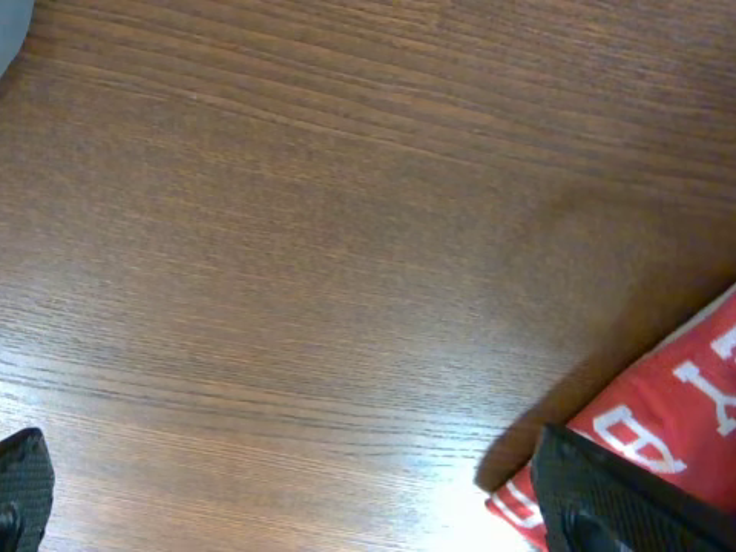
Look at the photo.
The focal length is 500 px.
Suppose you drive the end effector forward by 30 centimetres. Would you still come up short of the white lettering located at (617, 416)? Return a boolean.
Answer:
false
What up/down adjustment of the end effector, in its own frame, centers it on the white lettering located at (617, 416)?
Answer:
down: 10.0 centimetres
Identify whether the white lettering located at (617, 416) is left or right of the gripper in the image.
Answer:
right
